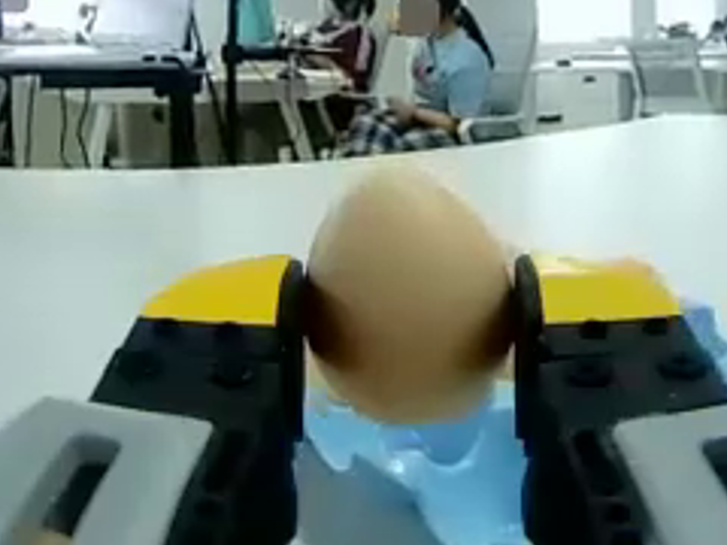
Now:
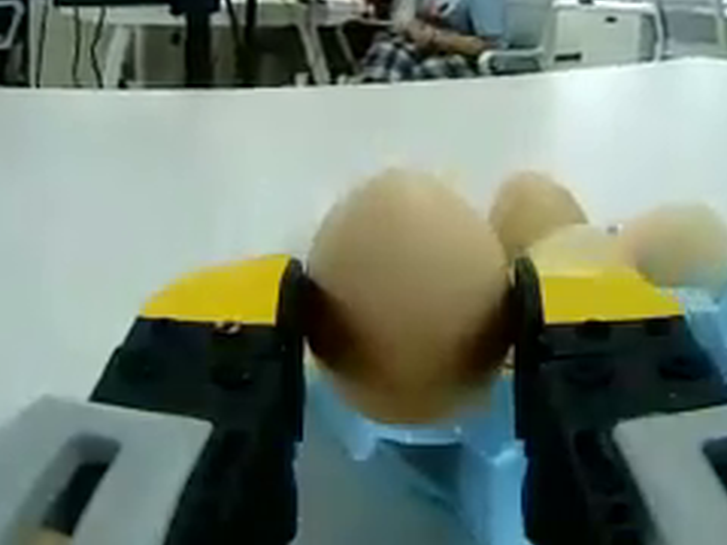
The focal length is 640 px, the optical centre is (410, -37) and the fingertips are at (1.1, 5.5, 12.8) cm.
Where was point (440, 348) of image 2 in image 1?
[438, 354]
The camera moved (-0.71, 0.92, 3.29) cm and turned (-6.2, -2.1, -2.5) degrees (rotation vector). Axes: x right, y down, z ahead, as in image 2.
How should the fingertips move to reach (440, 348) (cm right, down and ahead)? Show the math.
Match in image 1: (438, 354)
Lens distortion: too large to triangulate
Depth by eye ≈ 9.2 cm
Right of the camera ≈ 0.5 cm
Down from the camera ≈ 6.4 cm
Offset = (right, down, depth) - fingertips = (0.5, 6.4, 9.2) - (1.1, 5.5, 12.8) = (-0.6, 0.9, -3.6) cm
Between the fingers? maybe
